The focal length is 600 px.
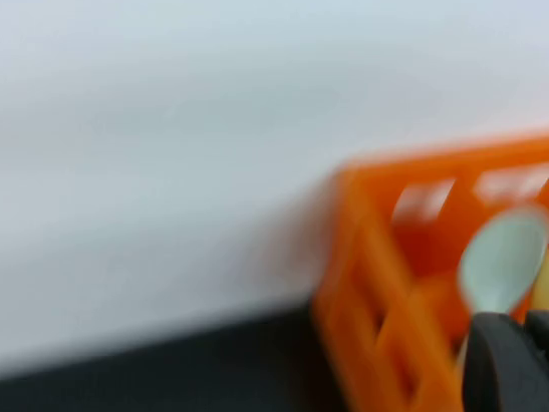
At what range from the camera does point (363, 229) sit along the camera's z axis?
301mm

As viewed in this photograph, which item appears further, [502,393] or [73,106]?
[73,106]

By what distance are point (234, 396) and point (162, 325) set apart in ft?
0.21

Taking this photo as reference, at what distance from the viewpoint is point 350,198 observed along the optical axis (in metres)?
0.31

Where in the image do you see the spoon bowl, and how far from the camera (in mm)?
[505, 257], 260 mm

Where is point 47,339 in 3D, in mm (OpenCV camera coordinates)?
(-135, 80, 366)

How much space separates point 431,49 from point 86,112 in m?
0.15

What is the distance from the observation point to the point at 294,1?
0.22m

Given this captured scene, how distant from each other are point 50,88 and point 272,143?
3.99 inches

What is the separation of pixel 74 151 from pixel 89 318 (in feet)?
0.47

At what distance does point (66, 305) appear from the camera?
1.133 feet

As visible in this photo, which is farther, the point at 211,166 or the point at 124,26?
the point at 211,166

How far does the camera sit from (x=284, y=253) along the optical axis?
0.37 meters

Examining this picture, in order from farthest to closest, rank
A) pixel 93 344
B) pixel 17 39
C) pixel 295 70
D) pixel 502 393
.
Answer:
pixel 93 344, pixel 295 70, pixel 17 39, pixel 502 393

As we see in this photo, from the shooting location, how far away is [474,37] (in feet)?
0.87

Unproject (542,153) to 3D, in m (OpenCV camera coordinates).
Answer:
(0.149, -0.029, 0.338)

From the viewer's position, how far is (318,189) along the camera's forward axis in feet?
1.06

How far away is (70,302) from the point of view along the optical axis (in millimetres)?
343
